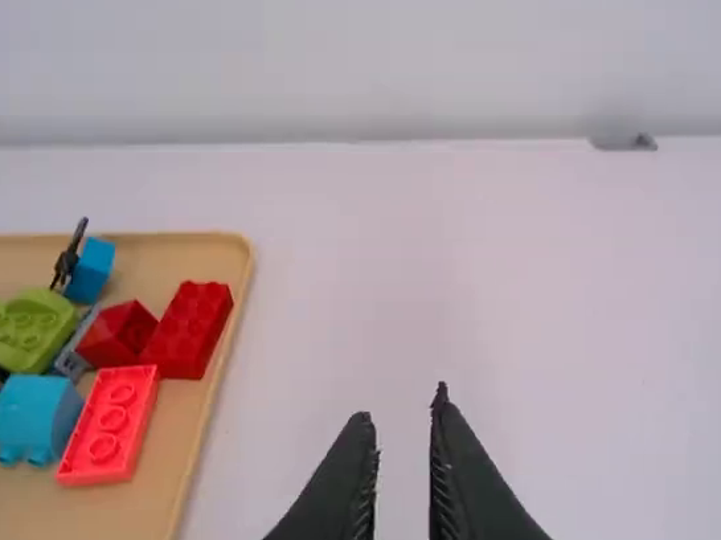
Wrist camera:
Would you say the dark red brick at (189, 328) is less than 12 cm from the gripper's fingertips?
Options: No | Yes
No
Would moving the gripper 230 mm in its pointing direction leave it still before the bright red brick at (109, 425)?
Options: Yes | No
No
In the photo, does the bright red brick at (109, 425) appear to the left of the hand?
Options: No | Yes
Yes
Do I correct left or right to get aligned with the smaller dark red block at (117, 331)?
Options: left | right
left
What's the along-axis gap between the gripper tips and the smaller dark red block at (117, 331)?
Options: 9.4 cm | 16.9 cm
16.9 cm
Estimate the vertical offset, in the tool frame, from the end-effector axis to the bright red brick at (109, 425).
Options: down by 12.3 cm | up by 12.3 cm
down by 12.3 cm
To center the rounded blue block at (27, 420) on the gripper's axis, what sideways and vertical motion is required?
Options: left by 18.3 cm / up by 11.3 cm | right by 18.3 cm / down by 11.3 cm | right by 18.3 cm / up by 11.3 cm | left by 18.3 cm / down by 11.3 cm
left by 18.3 cm / down by 11.3 cm
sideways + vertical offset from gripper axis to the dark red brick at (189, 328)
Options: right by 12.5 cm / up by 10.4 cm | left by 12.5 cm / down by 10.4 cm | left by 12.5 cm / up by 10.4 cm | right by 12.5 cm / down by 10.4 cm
left by 12.5 cm / down by 10.4 cm
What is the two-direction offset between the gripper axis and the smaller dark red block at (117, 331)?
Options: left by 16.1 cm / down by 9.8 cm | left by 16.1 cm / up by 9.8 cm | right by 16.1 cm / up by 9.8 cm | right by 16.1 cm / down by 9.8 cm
left by 16.1 cm / down by 9.8 cm
